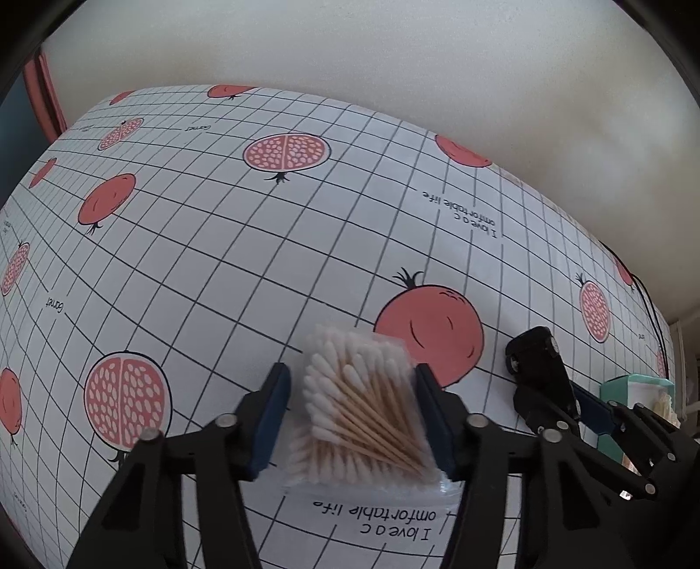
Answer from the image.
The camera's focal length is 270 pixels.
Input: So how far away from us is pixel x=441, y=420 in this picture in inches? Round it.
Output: 3 inches
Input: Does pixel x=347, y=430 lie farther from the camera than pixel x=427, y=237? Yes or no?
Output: No
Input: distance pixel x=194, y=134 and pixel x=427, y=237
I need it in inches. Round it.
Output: 10 inches
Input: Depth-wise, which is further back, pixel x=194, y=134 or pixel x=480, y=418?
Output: Pixel x=194, y=134
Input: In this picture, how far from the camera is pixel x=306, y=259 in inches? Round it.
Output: 6 inches
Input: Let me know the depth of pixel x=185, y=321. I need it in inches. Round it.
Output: 5 inches
